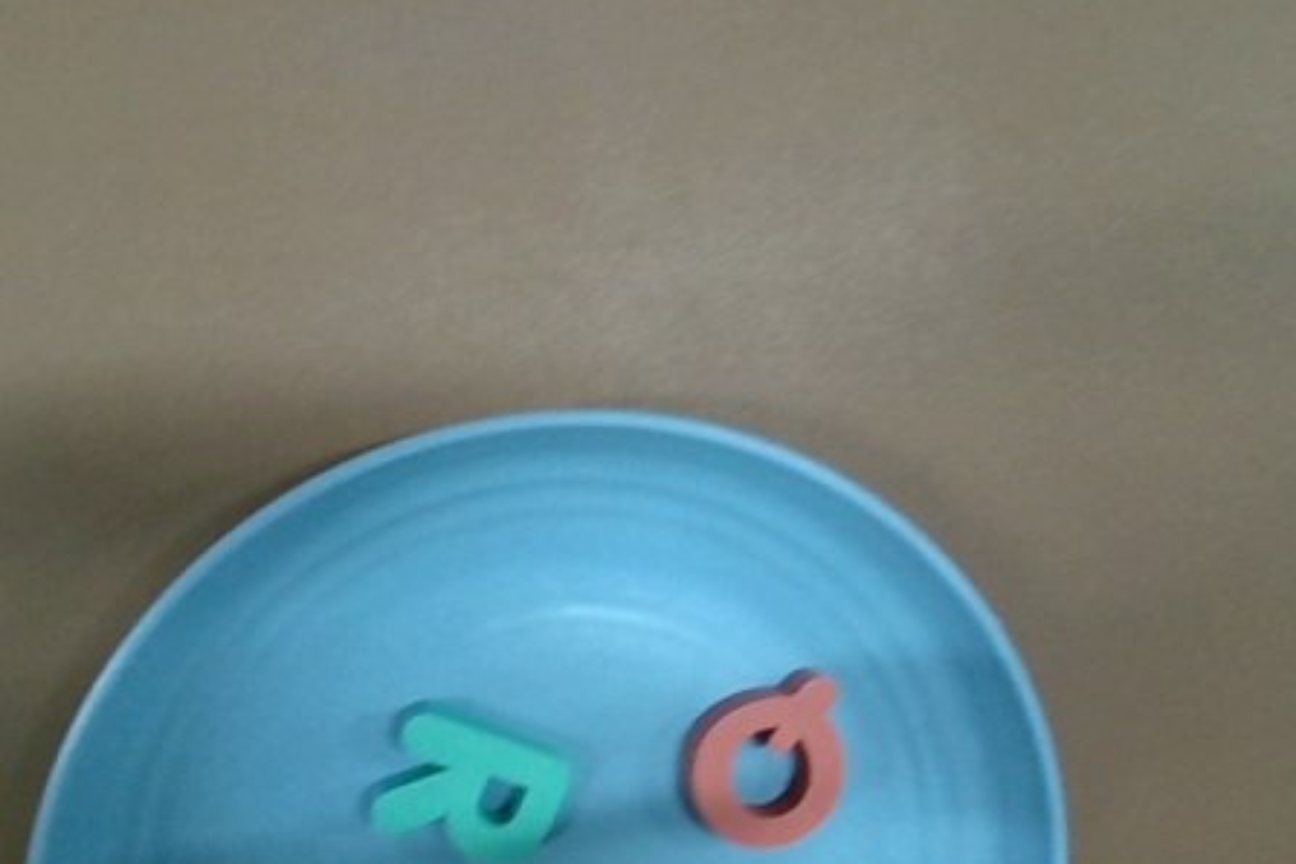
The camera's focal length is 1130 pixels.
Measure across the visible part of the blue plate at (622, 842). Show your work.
True size ≈ 19.3 cm
Edge pixels: (36, 842), (1062, 842)
Apparent size = 1062 - 36 = 1026 px
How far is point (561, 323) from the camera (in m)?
0.221
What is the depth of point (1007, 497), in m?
0.243
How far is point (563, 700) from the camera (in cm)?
22.7
